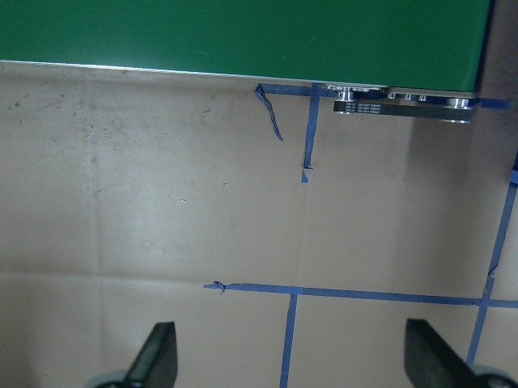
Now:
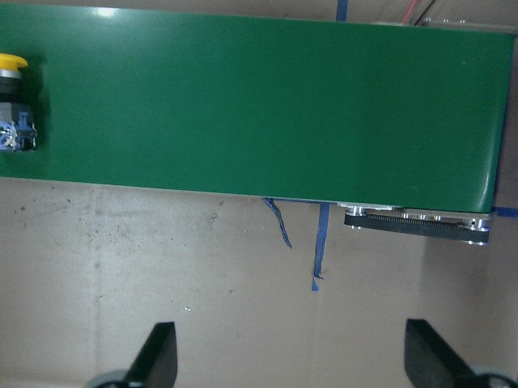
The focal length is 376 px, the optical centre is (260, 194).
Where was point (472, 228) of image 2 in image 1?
[455, 107]
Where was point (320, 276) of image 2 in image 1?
[309, 167]
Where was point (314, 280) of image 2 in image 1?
[304, 171]
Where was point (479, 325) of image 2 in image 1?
[458, 213]
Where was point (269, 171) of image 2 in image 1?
[260, 50]
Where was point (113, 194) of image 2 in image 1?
[106, 88]
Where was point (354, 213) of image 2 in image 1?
[343, 99]
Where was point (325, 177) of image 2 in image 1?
[315, 56]
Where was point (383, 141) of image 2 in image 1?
[372, 18]
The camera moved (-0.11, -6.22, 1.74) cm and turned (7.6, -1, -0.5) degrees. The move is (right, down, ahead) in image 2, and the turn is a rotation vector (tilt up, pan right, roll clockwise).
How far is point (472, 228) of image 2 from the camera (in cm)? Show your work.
Match in image 1: (455, 107)
Lens distortion: small
Without the rotation = (455, 107) rotated by (-7.6, 1, 0.5) degrees = (460, 159)
Parallax in y = 159 − 228 = -69 px
Pixels from centre = 159 − 194 = -35 px
Depth = (focal length × move down − pixels from centre × move ahead) / parallax = (376 × (-6.22) − (-35) × 1.74) / (-69) = (-2338.72 − (-60.9)) / (-69) = -2277.82 / (-69) = 33.0 cm
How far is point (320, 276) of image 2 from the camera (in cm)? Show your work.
Match in image 1: (309, 167)
Lens distortion: small
Without the rotation = (309, 167) rotated by (-7.6, 1, 0.5) degrees = (316, 217)
Parallax in y = 217 − 276 = -59 px
Pixels from centre = 217 − 194 = 23 px
Depth = (focal length × move down − pixels from centre × move ahead) / parallax = (376 × (-6.22) − 23 × 1.74) / (-59) = (-2338.72 − 40.02) / (-59) = -2378.74 / (-59) = 40.3 cm
